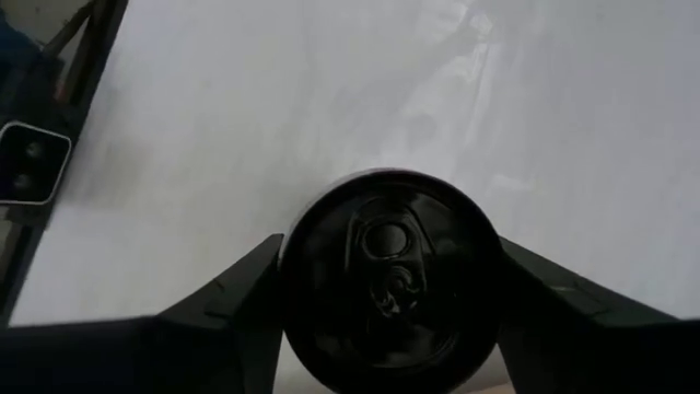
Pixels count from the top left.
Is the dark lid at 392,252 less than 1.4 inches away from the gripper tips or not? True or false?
True.

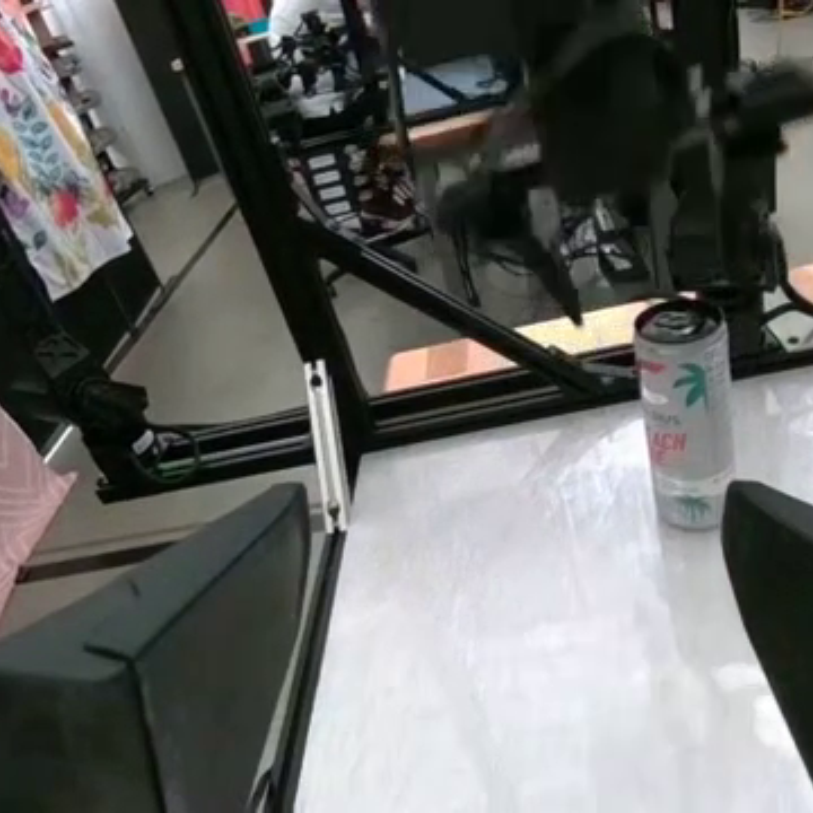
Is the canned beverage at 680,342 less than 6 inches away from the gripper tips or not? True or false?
False.

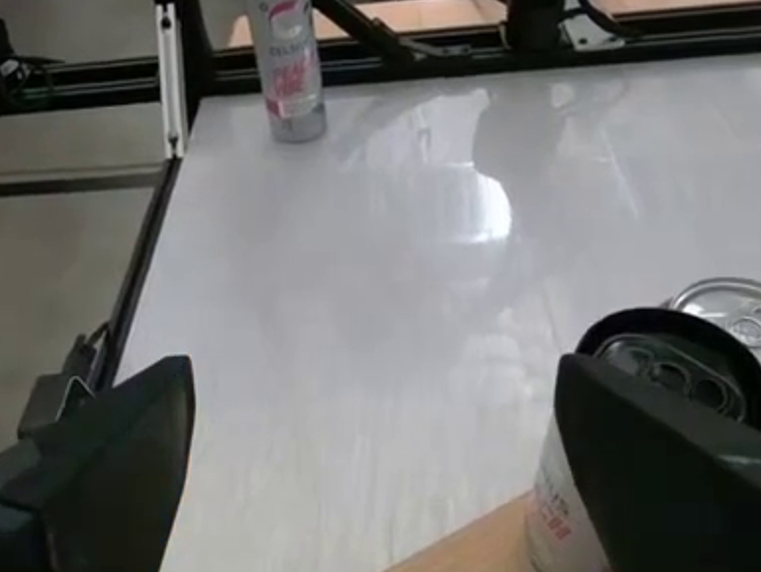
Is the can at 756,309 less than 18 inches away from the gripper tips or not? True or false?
True.

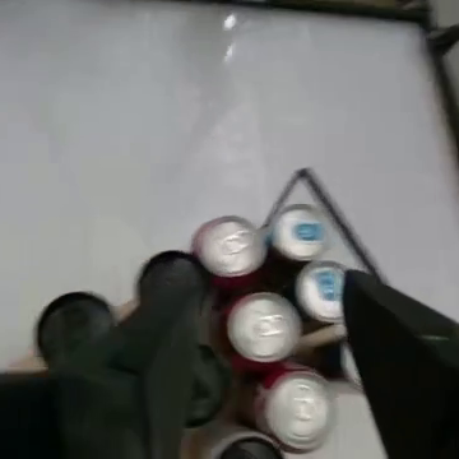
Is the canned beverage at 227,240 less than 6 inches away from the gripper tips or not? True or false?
False.

